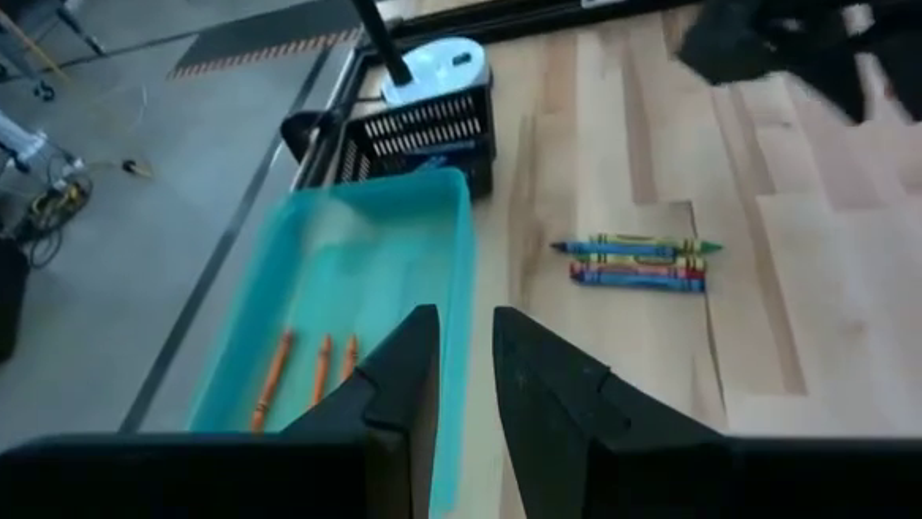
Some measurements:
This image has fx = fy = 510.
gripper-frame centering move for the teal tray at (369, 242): 6.0 centimeters to the left, 11.4 centimeters down
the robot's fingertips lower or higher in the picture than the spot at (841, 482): higher
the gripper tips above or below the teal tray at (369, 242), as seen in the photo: below
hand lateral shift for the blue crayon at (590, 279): 11.5 centimeters to the right
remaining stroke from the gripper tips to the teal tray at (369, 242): 35.8 centimeters
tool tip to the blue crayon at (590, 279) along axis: 25.2 centimeters
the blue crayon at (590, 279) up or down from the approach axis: down
